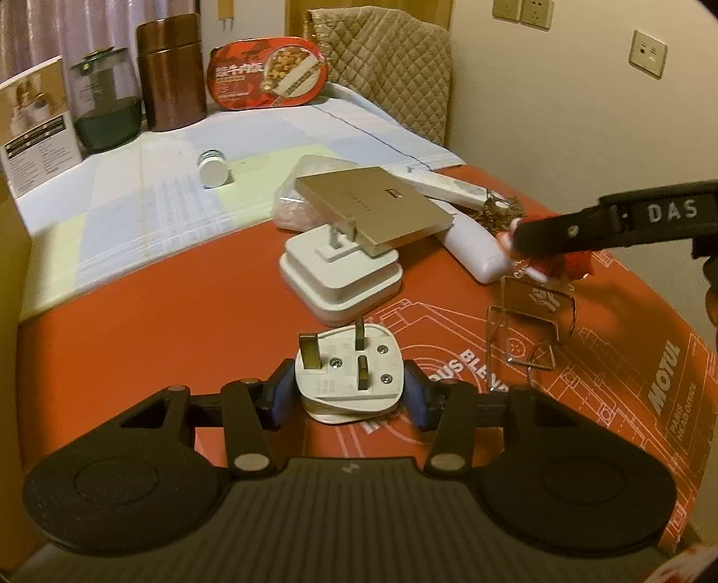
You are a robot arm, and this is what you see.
- What depth would a depth sensor at the camera report for the gold flat adapter at column 373, row 206 in cm? Roughly is fine.
= 22
- Is the small white jar at column 213, row 168 or is the white three-pin plug at column 348, row 372 the farther one from the camera?
= small white jar
- From where the camera is, is pixel column 502, row 43 the more distant one compared to the white square charger at column 341, row 278?
= Yep
- For this image, determine the depth of the red mat at column 180, row 314. In cm, please. Roughly is fine.
= 20
- Is pixel column 551, row 164 further back in the scene than pixel column 370, row 400?
= Yep
- I want to know how far pixel column 536, row 44 is from the camera. In cm, please. Roughly is fine.
= 57
- Between pixel column 304, row 412 and pixel column 396, row 105, which is further from where the shot was taken?
= pixel column 396, row 105
- Between the white square charger at column 341, row 278 and the small white jar at column 213, row 168, what's the distance in cm? Roughly is fine.
= 20
